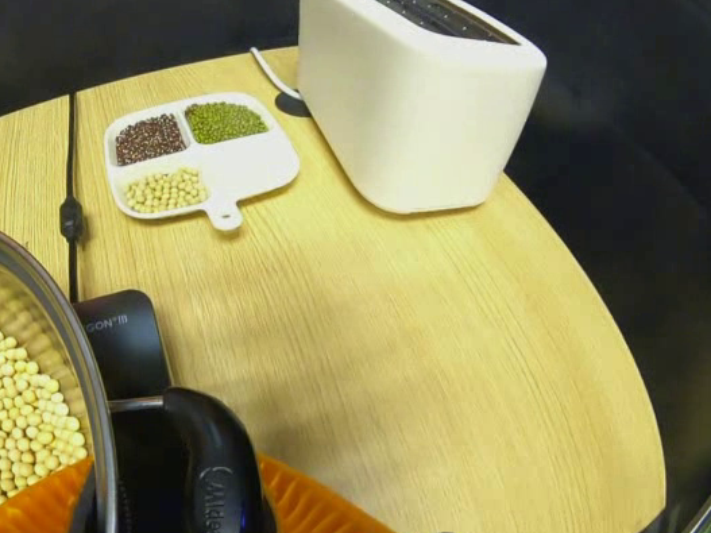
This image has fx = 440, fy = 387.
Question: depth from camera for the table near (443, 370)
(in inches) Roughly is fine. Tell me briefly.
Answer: Looks like 10 inches.

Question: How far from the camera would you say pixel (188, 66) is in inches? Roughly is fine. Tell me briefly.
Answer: It's roughly 18 inches from the lens.

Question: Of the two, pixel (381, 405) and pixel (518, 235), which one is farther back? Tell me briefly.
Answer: Pixel (518, 235) is more distant.

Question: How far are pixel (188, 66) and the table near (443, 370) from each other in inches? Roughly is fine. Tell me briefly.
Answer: Roughly 17 inches.

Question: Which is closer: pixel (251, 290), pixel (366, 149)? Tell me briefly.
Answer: Pixel (251, 290) is nearer.

